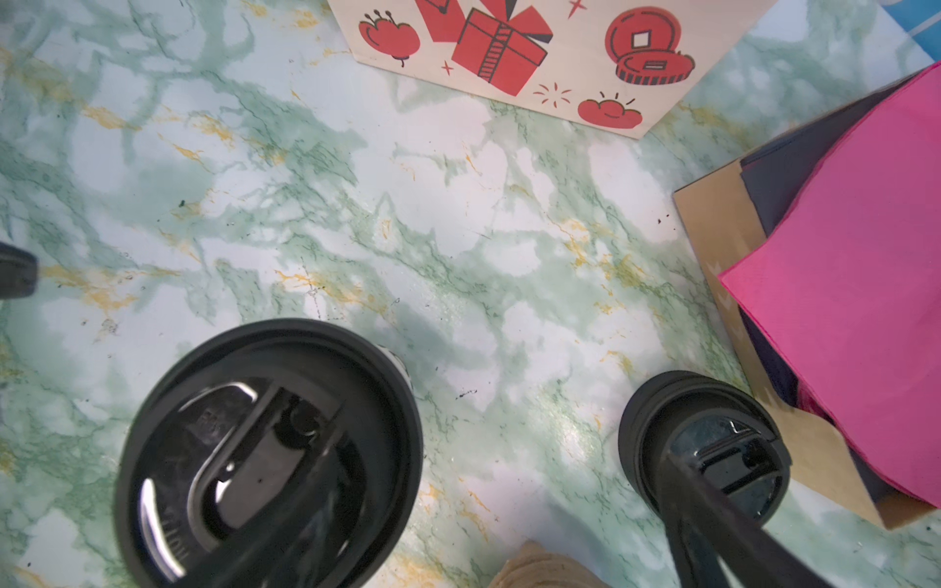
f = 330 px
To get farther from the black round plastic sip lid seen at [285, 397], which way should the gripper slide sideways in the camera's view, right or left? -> Right.
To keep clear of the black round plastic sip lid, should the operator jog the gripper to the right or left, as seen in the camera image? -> Right.
